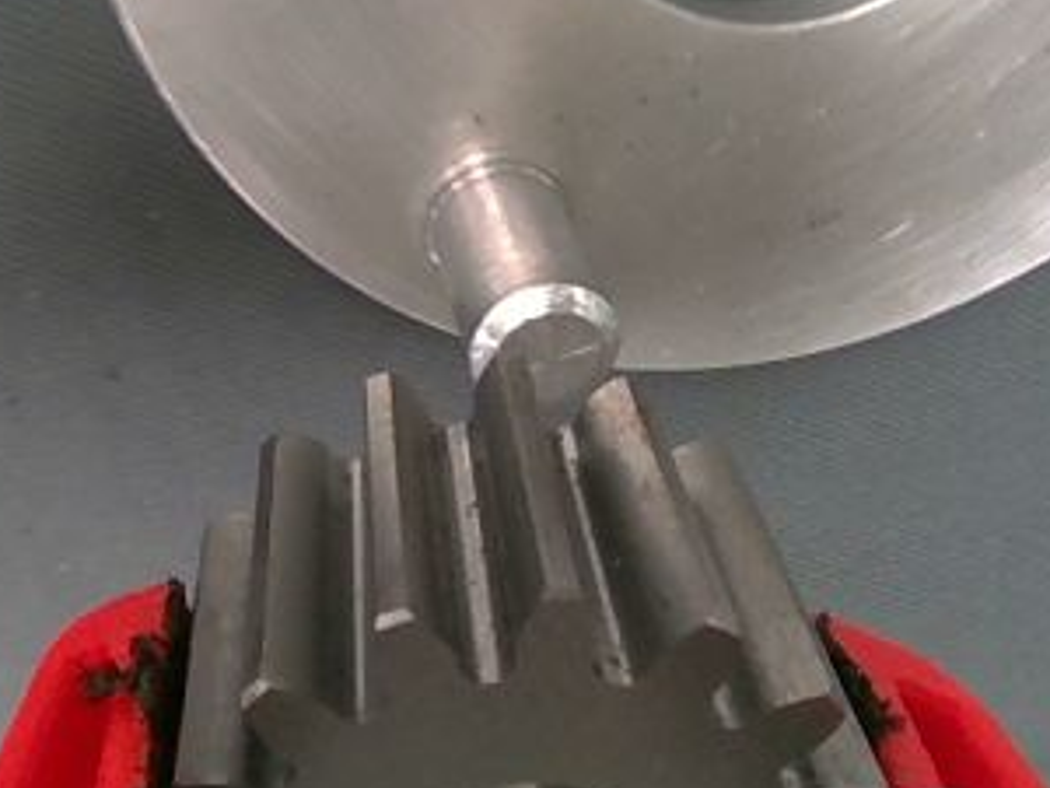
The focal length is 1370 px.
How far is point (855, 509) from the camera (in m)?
0.185
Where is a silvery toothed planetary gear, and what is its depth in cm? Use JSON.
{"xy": [523, 733], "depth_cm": 7.4}
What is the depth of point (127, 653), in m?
0.083
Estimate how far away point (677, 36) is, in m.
0.134
